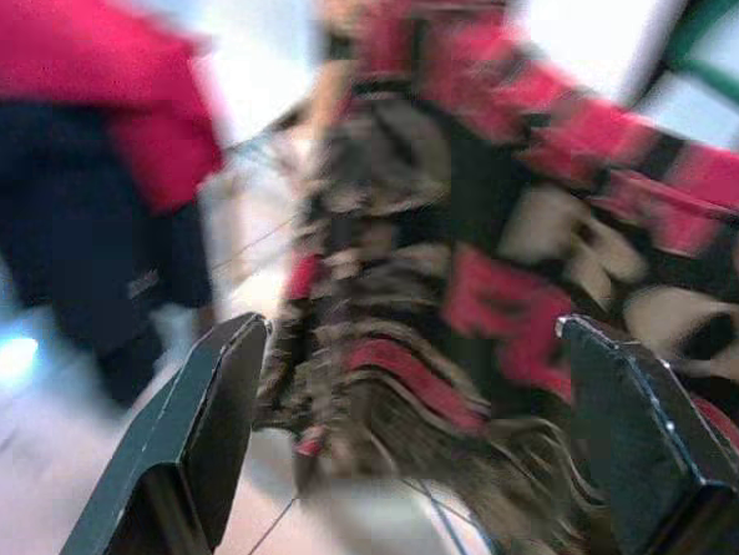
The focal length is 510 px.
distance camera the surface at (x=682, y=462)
I'd estimate 6.9 cm.

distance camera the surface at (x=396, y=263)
I'd estimate 36.2 cm.

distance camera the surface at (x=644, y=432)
I'd estimate 7.8 cm.

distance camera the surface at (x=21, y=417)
I'd estimate 89.3 cm.

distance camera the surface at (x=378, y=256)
I'd estimate 36.4 cm.

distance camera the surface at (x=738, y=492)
I'd estimate 6.3 cm.

